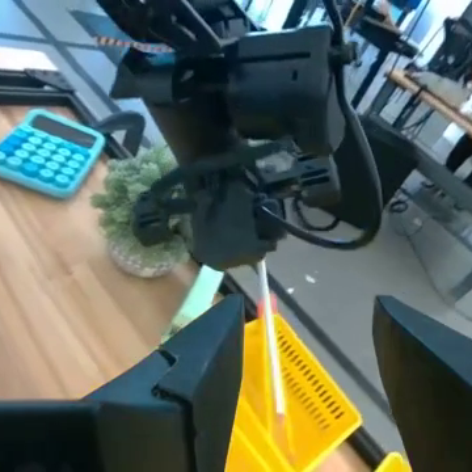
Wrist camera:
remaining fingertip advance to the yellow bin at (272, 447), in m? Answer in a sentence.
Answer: Depth-wise, along the approach, the yellow bin at (272, 447) lies in front of the fingers by 0.193 m.
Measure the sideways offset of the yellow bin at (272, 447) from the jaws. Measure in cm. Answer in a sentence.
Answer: The TCP must translate sideways to align with the yellow bin at (272, 447), by 1.3 cm left.
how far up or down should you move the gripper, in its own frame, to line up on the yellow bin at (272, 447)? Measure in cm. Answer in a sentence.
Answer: For the arm to point straight at the yellow bin at (272, 447), its up/down shift in the end effector's frame is 25.3 cm down.
